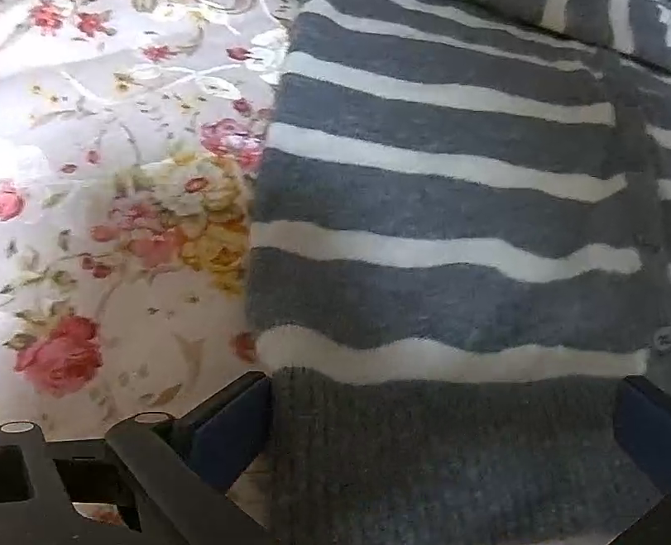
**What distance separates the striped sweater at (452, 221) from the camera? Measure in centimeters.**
Estimated at 19.2 cm.

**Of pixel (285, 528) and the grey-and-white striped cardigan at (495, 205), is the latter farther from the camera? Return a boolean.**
true

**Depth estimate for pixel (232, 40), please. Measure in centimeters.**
About 23.3 cm from the camera.

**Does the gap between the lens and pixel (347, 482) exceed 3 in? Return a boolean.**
true

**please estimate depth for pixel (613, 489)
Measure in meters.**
0.141 m from the camera.

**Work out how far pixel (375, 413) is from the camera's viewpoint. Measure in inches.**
Maybe 5.7 in.

